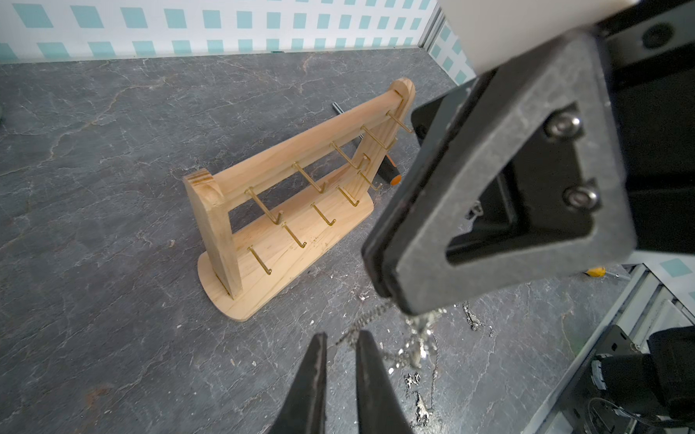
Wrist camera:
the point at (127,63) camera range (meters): 0.403
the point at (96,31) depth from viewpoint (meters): 0.392
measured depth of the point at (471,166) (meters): 0.065
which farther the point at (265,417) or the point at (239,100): point at (239,100)
